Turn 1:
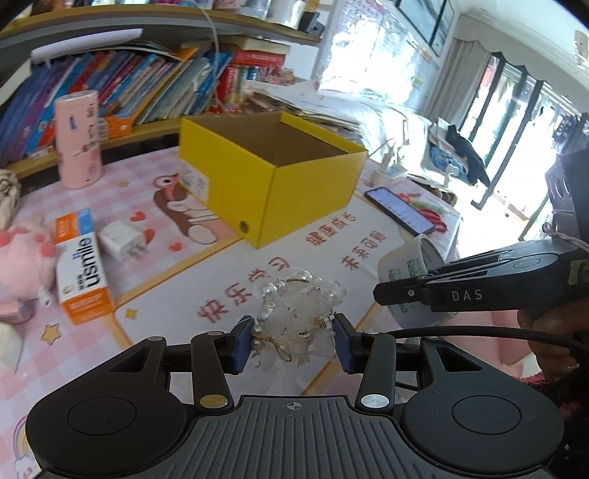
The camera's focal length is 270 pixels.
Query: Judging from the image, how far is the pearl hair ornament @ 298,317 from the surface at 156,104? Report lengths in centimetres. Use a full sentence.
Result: The direct distance between the pearl hair ornament @ 298,317 and the surface at 156,104 works out to 64.7 cm.
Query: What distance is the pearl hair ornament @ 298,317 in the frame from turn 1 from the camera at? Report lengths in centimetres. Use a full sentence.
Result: The picture puts the pearl hair ornament @ 298,317 in the frame from turn 1 at a depth of 14.3 cm.
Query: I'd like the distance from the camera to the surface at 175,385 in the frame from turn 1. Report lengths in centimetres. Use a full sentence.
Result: From where the picture was taken, the surface at 175,385 in the frame from turn 1 is about 20.5 cm away.
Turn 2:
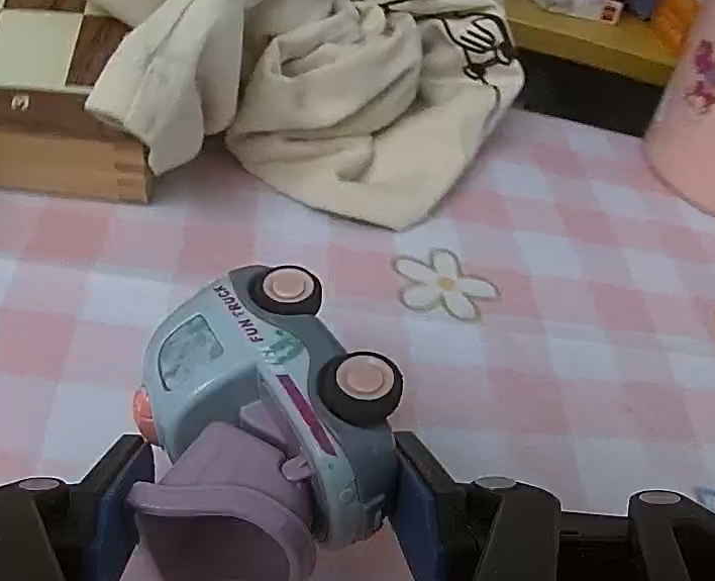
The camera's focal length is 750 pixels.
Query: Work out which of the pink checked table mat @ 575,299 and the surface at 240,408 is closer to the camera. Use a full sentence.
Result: Looking at the pink checked table mat @ 575,299 and the surface at 240,408, what sits nearer the lens is the surface at 240,408.
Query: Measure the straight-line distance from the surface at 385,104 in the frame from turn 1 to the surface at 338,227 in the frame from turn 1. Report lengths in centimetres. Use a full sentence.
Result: The surface at 338,227 in the frame from turn 1 lies at a distance from the surface at 385,104 in the frame from turn 1 of about 199.8 cm.
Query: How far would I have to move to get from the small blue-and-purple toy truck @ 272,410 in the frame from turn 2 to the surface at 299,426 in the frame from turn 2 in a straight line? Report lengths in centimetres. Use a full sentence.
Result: The small blue-and-purple toy truck @ 272,410 in the frame from turn 2 and the surface at 299,426 in the frame from turn 2 sit about 0.7 cm from each other.
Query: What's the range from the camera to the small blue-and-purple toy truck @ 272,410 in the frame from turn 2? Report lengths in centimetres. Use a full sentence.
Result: The scene depth at the small blue-and-purple toy truck @ 272,410 in the frame from turn 2 is 12.8 cm.
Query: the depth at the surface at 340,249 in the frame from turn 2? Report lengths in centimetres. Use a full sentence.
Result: The surface at 340,249 in the frame from turn 2 sits 27.7 cm from the camera.
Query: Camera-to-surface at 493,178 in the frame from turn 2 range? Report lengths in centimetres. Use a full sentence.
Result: As far as I can tell, the surface at 493,178 in the frame from turn 2 is 33.8 cm from the camera.
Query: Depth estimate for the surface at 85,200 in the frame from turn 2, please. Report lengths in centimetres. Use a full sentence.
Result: Measured from the camera, the surface at 85,200 in the frame from turn 2 is 26.6 cm away.
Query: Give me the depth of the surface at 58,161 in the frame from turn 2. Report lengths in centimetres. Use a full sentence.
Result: Seen from the camera, the surface at 58,161 in the frame from turn 2 lies at a depth of 24.1 cm.
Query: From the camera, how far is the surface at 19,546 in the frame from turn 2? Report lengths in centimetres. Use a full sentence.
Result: The picture puts the surface at 19,546 in the frame from turn 2 at a depth of 8.0 cm.
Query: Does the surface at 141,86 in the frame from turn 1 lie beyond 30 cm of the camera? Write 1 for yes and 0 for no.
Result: 1
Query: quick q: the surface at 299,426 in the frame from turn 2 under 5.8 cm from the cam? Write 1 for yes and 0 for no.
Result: 0
